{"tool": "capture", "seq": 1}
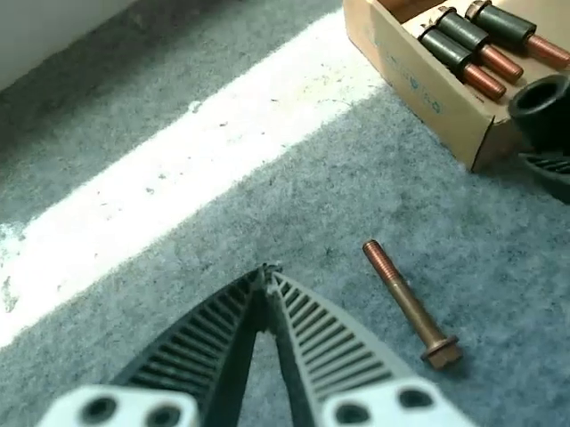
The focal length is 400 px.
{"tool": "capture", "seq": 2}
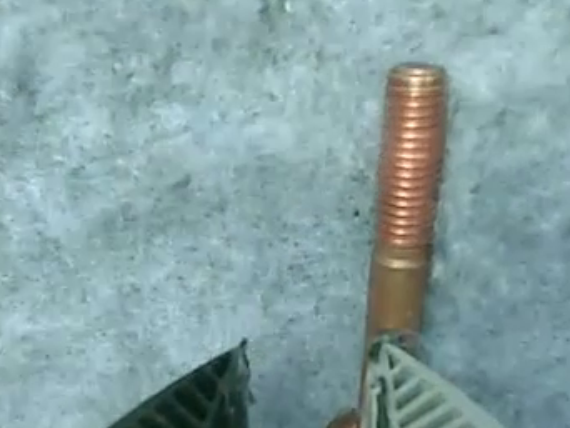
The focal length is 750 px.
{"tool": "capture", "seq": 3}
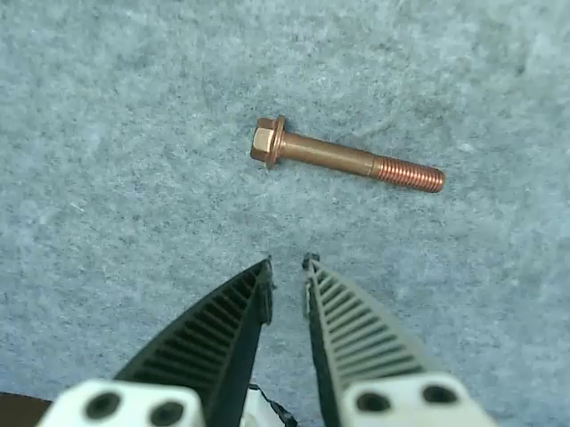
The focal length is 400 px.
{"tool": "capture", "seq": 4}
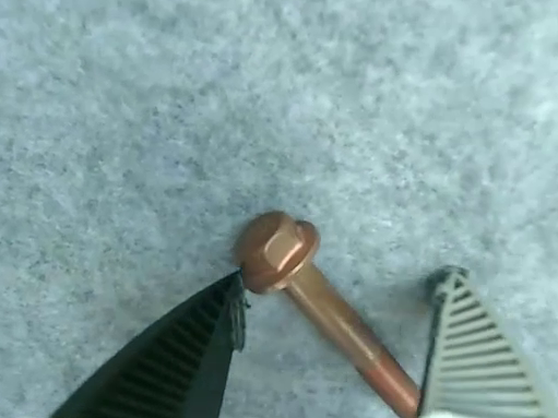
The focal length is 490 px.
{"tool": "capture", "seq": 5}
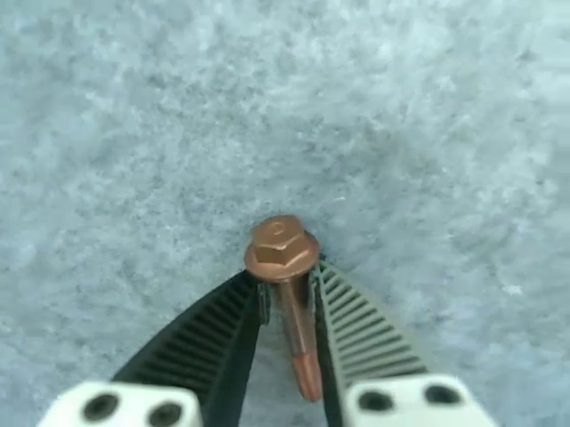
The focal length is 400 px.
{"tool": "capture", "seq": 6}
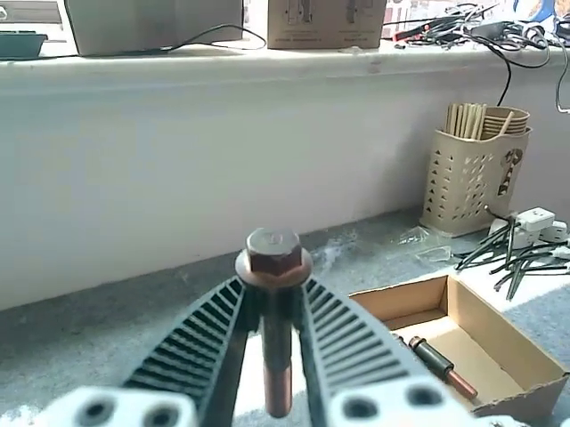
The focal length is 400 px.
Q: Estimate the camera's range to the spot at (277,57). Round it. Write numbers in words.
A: forty-nine centimetres
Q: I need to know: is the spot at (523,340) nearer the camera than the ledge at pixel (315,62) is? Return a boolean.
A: true
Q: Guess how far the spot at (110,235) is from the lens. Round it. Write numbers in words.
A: fifty centimetres
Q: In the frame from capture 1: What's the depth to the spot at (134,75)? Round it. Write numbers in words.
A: thirty-five centimetres
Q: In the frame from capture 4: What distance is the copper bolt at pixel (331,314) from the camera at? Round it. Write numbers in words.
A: twelve centimetres
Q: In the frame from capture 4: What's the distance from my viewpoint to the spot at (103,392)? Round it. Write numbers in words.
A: nine centimetres
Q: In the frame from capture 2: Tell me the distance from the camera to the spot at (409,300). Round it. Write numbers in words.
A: thirteen centimetres
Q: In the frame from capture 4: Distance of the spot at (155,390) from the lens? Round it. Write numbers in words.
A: nine centimetres
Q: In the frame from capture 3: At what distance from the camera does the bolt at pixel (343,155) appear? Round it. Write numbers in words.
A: fifteen centimetres
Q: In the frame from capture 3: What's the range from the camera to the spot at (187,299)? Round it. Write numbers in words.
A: twenty-two centimetres
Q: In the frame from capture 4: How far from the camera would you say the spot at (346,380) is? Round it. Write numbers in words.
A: fourteen centimetres
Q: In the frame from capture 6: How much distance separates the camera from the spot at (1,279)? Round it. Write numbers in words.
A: forty-six centimetres
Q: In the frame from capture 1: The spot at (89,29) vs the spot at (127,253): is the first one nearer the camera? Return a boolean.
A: false
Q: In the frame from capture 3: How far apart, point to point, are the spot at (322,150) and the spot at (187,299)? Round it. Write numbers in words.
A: twelve centimetres
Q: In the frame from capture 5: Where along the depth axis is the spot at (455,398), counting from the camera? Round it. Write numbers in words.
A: seven centimetres
